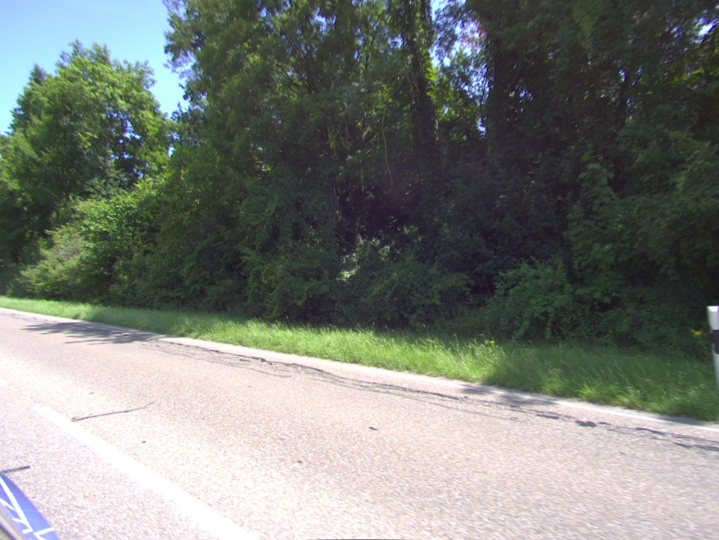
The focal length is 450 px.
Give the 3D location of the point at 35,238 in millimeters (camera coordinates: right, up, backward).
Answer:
(-30694, 2890, -42767)

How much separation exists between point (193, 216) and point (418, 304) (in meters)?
12.7

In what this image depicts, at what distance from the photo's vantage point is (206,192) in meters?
16.8

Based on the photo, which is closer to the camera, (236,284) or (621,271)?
(621,271)

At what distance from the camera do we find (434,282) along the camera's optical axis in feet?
38.4

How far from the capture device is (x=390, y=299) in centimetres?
1153

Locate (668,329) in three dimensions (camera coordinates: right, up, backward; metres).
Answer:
(5.46, -1.02, -7.87)

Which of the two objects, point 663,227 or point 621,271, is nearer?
point 663,227

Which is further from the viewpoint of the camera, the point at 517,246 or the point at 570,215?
the point at 517,246

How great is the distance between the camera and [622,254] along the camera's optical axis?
9.35 m

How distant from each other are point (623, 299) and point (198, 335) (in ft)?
31.0

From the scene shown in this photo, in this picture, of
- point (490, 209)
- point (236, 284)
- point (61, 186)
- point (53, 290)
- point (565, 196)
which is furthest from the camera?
point (61, 186)

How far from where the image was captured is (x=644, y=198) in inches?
357

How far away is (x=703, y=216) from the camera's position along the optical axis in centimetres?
731

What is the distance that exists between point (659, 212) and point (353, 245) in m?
11.5

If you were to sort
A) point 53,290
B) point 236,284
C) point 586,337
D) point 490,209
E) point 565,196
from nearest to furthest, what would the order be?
1. point 586,337
2. point 565,196
3. point 490,209
4. point 236,284
5. point 53,290

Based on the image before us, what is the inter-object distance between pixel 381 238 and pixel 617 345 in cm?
1121

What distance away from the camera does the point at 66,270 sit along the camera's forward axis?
2661 cm

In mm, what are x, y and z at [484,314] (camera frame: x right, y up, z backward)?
(3042, -1055, -10888)

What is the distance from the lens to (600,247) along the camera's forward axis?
29.5 ft

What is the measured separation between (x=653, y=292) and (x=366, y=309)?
23.9 ft

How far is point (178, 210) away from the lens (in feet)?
64.3

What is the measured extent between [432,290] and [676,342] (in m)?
5.16
